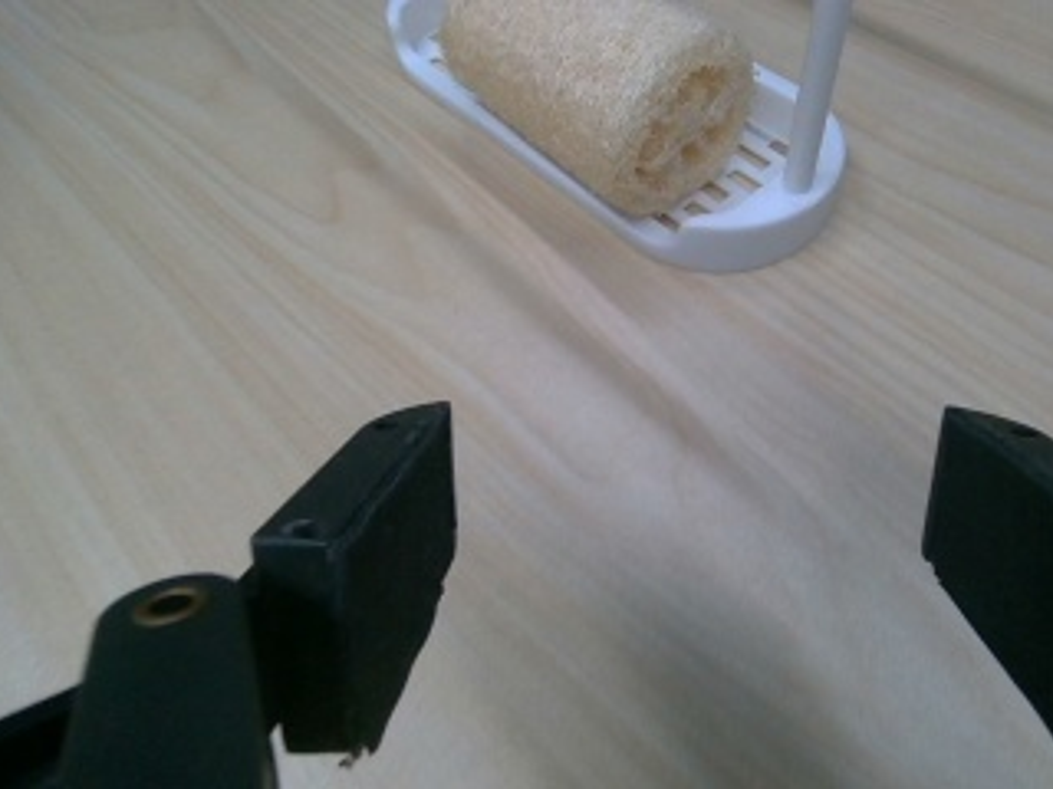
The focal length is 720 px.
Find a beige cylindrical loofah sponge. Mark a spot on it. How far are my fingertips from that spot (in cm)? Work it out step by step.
Where the fingertips would meet: pixel (676, 449), depth ≈ 11.2 cm
Beige cylindrical loofah sponge: pixel (613, 77), depth ≈ 16.4 cm
Ahead = object depth - fingertip depth = 16.4 - 11.2 = 5.2 cm
Right of the fingertips ≈ -1.0 cm
Down from the fingertips ≈ -8.2 cm
Straight-line distance = √(ahead² + right² + down²) = √(5.2² + (-1.0)² + (-8.2)²) = 9.8 cm
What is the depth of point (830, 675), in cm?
13.7
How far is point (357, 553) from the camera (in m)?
0.069
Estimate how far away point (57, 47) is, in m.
0.260
